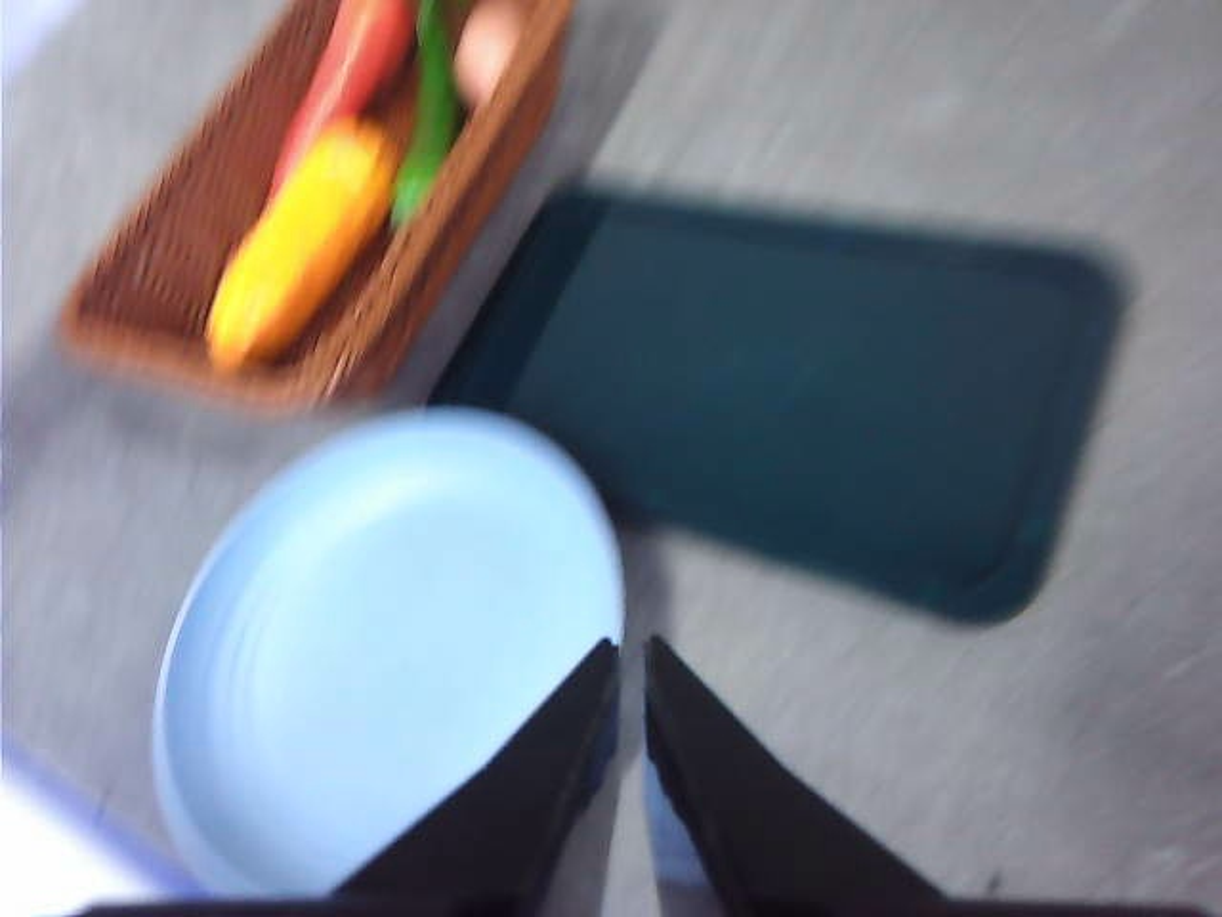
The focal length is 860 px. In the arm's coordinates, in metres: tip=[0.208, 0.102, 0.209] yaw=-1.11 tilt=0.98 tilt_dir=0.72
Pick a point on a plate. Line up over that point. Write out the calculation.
Plate: at (365, 633)
Going straight down, the gripper lands at: (829, 845)
Offset right in the image ≈ -0.182 m
Offset up in the image ≈ 0.088 m
Image right, in the arm's axes = (cos(yaw), sin(yaw)) = (cos(-1.11), sin(-1.11)) = (0.445, -0.896)
Image up, in the arm's axes = (-sin(yaw), cos(yaw)) = (0.896, 0.445)
Move = offset right × image right + offset up × image up = -0.182 × (0.445, -0.896) + 0.088 × (0.896, 0.445) = (-0.002, 0.202) m
New position = tip + move = (0.208, 0.102) + (-0.002, 0.202) = (0.206, 0.304) m
Distance to move = √((-0.002)² + 0.202²) = 0.202 m
Lined up to begin with (within 0.02 m)? 0.202 ≥ 0.02, so no
